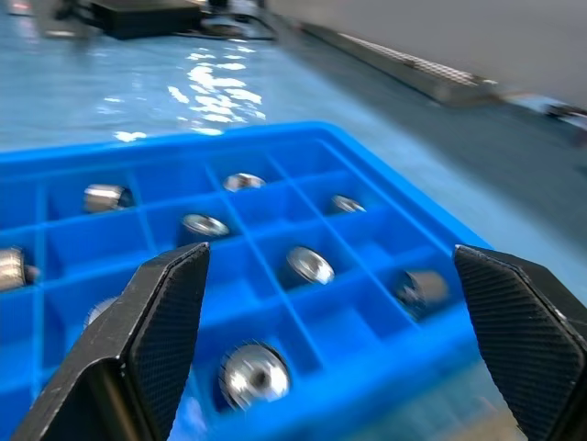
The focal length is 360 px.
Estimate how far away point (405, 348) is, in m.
0.147
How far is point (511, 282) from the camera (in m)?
0.079
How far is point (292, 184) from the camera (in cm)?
27.3
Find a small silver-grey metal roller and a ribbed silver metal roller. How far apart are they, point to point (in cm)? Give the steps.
Small silver-grey metal roller: at (101, 197), depth ≈ 23.8 cm
Ribbed silver metal roller: at (253, 372), depth ≈ 16.6 cm
Gap in the image plane ≈ 13.6 cm
Depth gap = 23.8 − 16.6 = 7.2 cm
Straight-line distance = √(gap in the image plane² + depth gap²) = √(13.6² + 7.2²) = 15.4 cm
